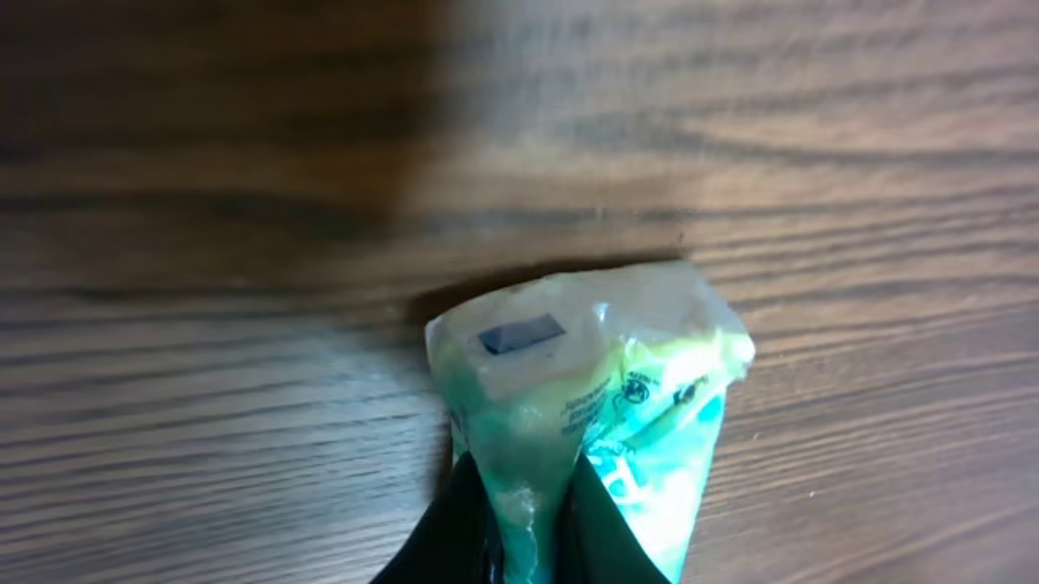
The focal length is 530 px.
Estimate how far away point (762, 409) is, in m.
0.13
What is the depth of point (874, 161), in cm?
9.9
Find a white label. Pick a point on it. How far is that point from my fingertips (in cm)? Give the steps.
Where the fingertips would meet: at (516, 479), depth ≈ 9.5 cm
White label: at (523, 336), depth ≈ 8.3 cm
Ahead = object depth − fingertip depth = 8.3 − 9.5 = -1.2 cm
Right of the fingertips ≈ 0.1 cm
Down from the fingertips ≈ -2.7 cm
Distance = √(ahead² + right² + down²) = √((-1.2)² + 0.1² + (-2.7)²) = 3.0 cm
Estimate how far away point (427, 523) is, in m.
0.07
